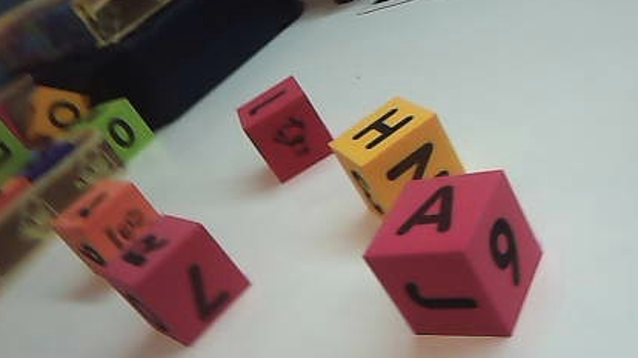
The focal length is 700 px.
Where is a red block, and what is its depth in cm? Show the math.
Position in the image: (282, 123)
Endpoints: (263, 94), (308, 167)
Span in the image = √((308 − 263)² + (167 − 94)²) = 86 px
Actual span ≈ 6.3 cm
Distance from the camera = focal length × actual span ÷ span in the image = 700 × 6.3 ÷ 86 = 51.3 cm
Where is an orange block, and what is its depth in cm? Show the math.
Position in the image: (103, 220)
Endpoints: (75, 250), (137, 188)
Span in the image = √((137 − 75)² + (250 − 188)²) = 88 px
Actual span ≈ 6.4 cm
Distance from the camera = focal length × actual span ÷ span in the image = 700 × 6.4 ÷ 88 = 50.9 cm
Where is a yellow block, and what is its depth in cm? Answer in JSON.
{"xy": [59, 109], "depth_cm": 74.5}
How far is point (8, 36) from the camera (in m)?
0.879
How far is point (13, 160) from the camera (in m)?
0.669
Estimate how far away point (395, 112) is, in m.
0.395
